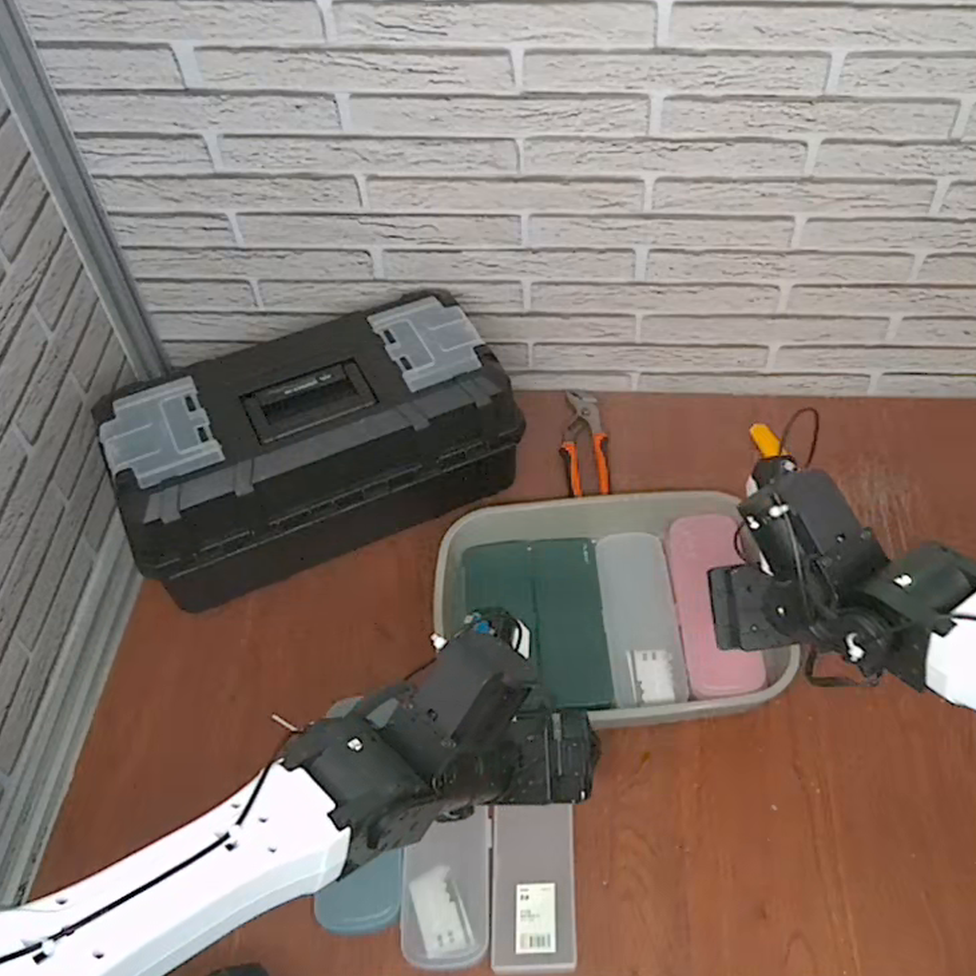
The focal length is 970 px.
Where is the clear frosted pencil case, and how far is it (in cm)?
(639, 643), 99.5 cm
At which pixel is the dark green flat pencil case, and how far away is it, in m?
(571, 647), 0.979 m
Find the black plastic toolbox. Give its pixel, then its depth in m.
(244, 477), 0.930 m
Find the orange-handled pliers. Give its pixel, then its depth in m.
(584, 425), 1.199 m
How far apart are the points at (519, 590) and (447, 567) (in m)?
0.08
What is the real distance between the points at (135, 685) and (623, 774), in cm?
50.4
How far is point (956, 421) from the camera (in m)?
1.23
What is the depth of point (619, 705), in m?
0.95
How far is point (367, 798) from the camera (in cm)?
55.9
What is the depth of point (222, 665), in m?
1.00
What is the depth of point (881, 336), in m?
1.21
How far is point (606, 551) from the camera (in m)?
1.07
